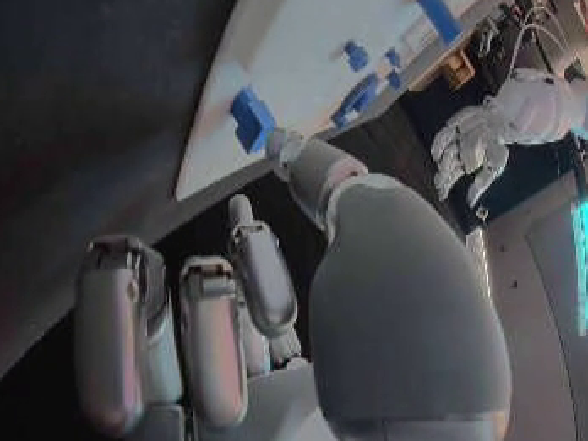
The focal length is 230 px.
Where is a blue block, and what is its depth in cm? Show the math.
Location: (254, 120)
Edges: (237, 126), (269, 110)
Size in the image = √((269 - 237)² + (126 - 110)²) = 36 px
Real size ≈ 2.0 cm
Depth = focal length × real size / size in the image = 230 × 2.0 / 36 = 12.8 cm
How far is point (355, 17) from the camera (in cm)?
10.7
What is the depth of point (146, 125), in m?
0.088
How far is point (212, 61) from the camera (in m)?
0.089
